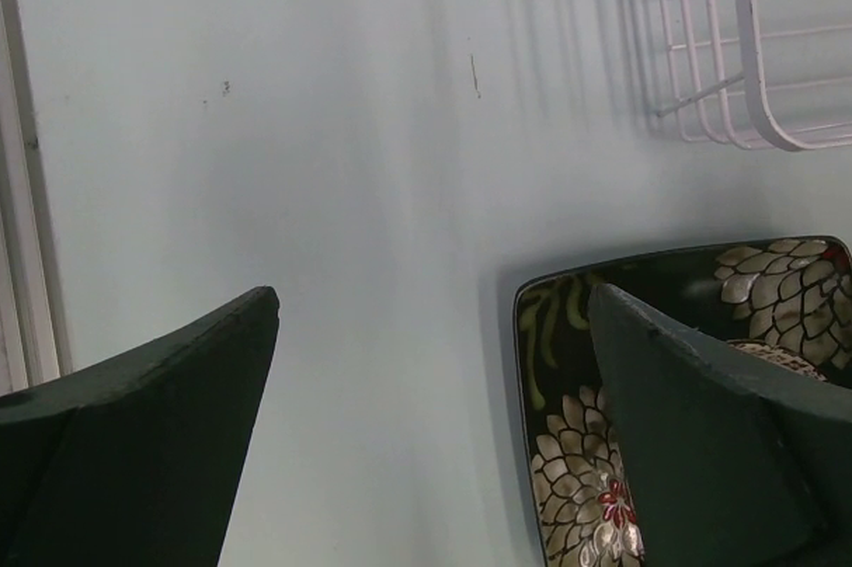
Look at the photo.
What's the approach-axis offset to the rack seen at (757,44) from the fingertips? -> 0.103 metres.
how much left or right till im lined up with the rack seen at (757,44) -> 0.122 metres to the right.
